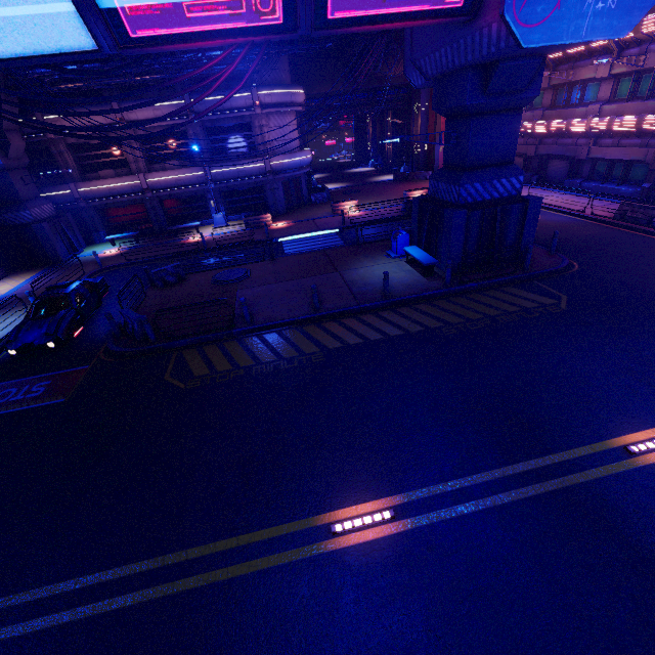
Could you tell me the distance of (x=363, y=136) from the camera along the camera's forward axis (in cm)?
5769

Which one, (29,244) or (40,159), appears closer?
(29,244)

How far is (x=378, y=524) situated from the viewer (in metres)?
6.03

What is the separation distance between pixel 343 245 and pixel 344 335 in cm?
974

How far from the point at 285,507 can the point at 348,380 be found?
3.93 meters

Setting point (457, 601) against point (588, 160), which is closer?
point (457, 601)

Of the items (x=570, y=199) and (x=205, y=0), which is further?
(x=570, y=199)

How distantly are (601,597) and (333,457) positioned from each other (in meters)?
4.77

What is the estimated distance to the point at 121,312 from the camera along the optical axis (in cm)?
1286

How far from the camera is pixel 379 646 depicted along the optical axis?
4.63m

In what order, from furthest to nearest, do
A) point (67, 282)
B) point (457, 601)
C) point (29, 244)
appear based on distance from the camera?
point (29, 244), point (67, 282), point (457, 601)

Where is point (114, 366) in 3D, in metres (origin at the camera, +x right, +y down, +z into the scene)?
(-7.52, 1.39, 11.54)

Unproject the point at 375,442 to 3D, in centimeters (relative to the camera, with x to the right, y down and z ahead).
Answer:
(110, 267, 758)

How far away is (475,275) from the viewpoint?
14.1 metres

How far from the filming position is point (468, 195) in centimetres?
1359

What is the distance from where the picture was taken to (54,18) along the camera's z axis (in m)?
7.50

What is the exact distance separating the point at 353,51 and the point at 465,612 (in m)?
33.0

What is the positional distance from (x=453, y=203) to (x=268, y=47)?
13.8 metres

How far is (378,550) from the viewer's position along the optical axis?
18.6ft

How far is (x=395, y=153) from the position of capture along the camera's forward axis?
4472 centimetres

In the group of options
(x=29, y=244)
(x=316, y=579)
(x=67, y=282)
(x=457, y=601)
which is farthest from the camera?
(x=29, y=244)

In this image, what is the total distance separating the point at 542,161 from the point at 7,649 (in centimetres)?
3679

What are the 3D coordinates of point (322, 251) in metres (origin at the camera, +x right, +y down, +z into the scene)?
(-0.27, -4.49, 19.27)
